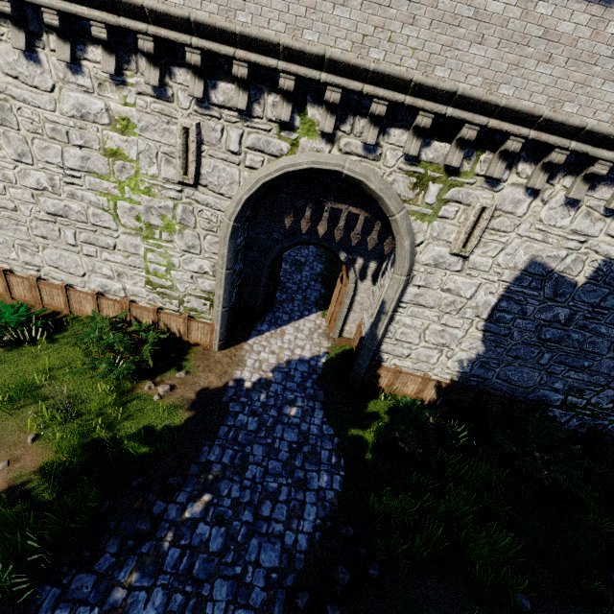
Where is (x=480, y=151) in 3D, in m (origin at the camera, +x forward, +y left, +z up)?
(6.99, -3.94, 3.55)

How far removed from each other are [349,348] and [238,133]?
27.6 feet

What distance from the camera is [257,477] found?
7289 mm

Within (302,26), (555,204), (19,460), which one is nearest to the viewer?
(302,26)

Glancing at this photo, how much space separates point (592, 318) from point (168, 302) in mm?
12739

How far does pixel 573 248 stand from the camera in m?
7.88

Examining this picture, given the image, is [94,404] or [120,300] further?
[120,300]

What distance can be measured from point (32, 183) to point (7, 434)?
21.4ft

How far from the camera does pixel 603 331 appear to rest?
8938 millimetres

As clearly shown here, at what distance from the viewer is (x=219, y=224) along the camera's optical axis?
27.8ft

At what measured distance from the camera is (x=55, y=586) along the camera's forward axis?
16.6 feet

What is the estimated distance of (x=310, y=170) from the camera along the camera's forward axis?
740 centimetres

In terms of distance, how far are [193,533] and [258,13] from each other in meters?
10.1

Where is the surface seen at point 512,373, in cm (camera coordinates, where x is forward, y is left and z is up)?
(1002, -672, -218)

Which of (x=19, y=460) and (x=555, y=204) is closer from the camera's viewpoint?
(x=19, y=460)

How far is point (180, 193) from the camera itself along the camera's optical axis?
817cm

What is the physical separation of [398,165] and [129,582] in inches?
389

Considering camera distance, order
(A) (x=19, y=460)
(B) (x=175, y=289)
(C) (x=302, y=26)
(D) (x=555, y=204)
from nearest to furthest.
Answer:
1. (C) (x=302, y=26)
2. (A) (x=19, y=460)
3. (D) (x=555, y=204)
4. (B) (x=175, y=289)

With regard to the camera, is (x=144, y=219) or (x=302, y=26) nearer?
(x=302, y=26)

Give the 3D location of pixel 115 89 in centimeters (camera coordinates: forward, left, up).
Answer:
(716, 446, 507)

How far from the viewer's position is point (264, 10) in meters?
5.79

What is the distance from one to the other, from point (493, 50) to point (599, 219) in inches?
190

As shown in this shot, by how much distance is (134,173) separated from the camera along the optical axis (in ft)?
26.5
